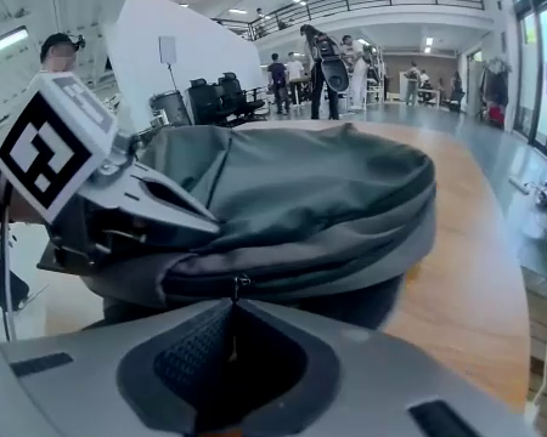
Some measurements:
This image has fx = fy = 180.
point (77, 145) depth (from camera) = 6.3 cm
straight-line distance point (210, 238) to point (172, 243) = 3.8 cm
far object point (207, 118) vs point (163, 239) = point (207, 118)
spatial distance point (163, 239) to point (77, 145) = 10.1 cm
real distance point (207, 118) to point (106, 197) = 375.4 cm
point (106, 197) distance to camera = 9.9 cm
